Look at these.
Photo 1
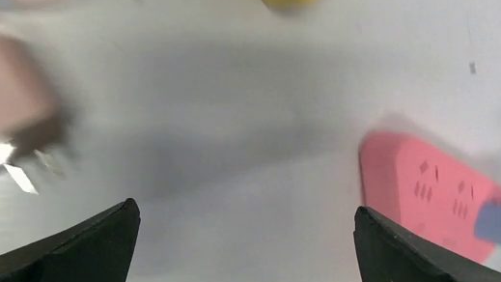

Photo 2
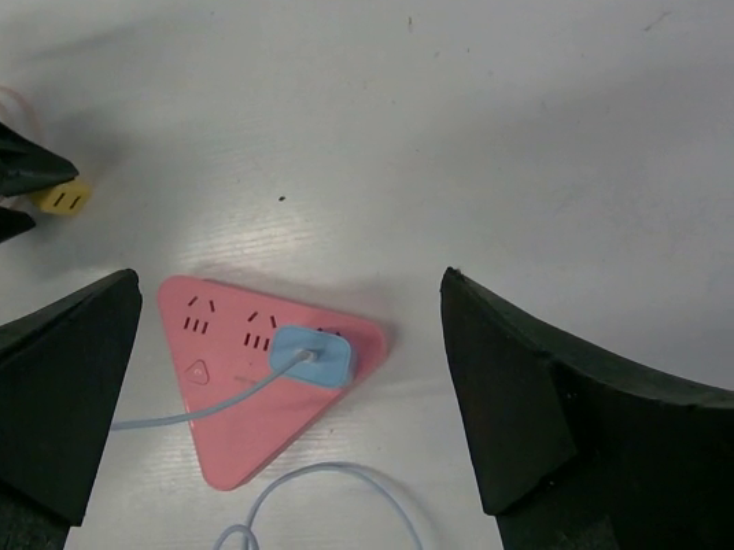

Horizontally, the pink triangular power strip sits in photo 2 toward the left.
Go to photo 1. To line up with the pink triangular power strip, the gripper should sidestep right.
